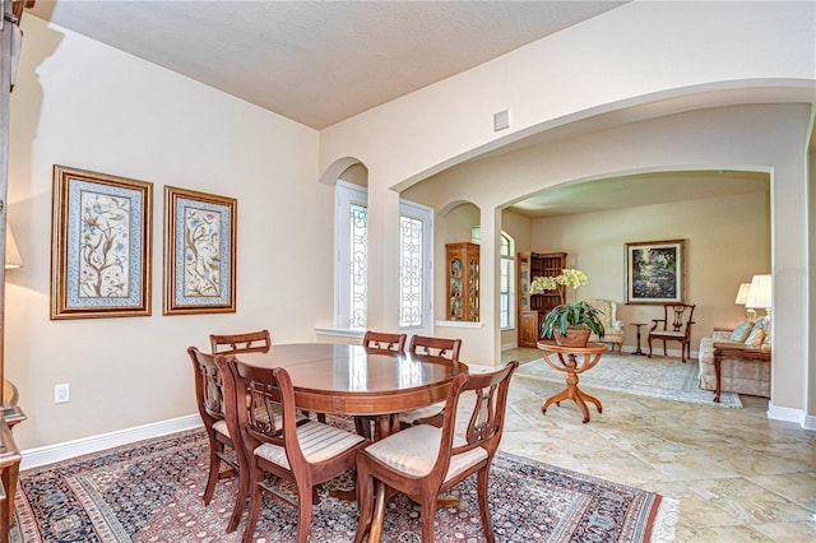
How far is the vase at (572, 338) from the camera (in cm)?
378.1
